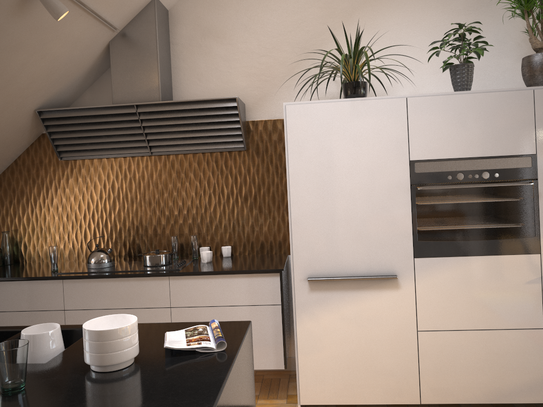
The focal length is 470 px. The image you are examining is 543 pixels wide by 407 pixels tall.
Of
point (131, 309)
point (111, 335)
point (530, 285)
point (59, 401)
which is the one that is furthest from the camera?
point (131, 309)

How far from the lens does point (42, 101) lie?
3.51m

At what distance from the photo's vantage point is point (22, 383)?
1.45 meters

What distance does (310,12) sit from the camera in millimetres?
3681

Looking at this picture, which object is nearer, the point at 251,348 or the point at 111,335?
the point at 111,335

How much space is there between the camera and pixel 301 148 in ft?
9.59

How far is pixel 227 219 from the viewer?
12.4 ft

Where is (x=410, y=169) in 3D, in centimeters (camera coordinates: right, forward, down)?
(85, 286, -9)

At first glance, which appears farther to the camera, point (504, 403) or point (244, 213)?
point (244, 213)

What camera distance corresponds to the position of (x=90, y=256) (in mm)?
3450

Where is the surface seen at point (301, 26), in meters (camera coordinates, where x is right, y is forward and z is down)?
(0.24, 3.69, -1.24)

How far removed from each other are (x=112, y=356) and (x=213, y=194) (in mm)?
2278

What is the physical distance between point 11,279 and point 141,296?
3.10ft

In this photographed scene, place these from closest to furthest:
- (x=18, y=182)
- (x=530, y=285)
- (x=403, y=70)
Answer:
(x=530, y=285), (x=403, y=70), (x=18, y=182)

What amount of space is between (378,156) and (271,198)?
1.11 m

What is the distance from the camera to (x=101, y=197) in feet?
12.7

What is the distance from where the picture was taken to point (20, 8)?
259 centimetres

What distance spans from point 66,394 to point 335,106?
2.11 metres

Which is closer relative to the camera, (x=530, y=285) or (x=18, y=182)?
(x=530, y=285)

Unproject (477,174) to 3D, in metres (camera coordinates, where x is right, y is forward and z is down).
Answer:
(1.24, 2.83, -0.06)

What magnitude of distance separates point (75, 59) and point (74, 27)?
35cm

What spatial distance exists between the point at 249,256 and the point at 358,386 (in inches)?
49.5

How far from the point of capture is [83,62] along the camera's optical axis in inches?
137
